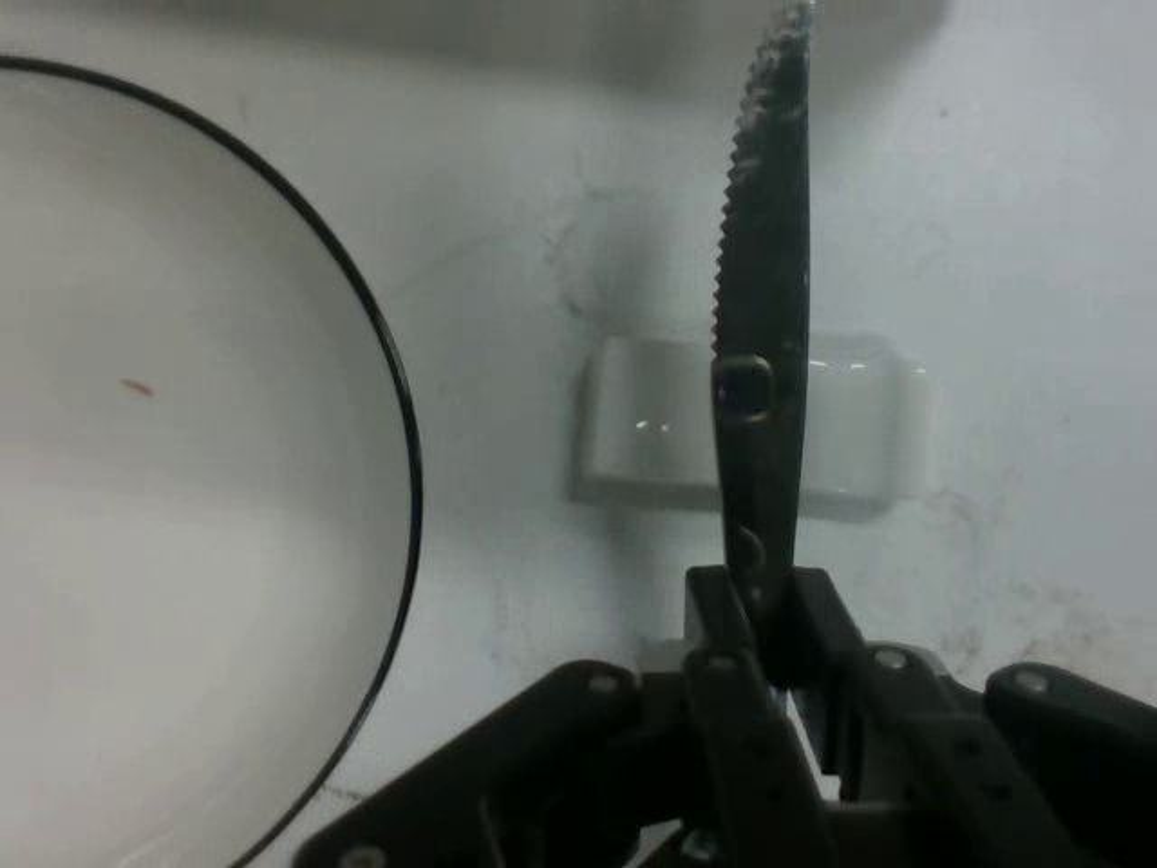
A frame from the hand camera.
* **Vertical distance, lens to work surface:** 25 cm
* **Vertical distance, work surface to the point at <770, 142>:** 8 cm
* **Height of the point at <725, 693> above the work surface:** 12 cm
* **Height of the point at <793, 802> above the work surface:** 14 cm
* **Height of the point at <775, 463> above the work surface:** 7 cm
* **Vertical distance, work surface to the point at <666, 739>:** 11 cm
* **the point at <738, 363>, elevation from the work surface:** 7 cm
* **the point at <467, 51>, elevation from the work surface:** 0 cm
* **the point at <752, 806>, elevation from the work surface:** 14 cm
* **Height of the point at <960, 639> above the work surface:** 0 cm
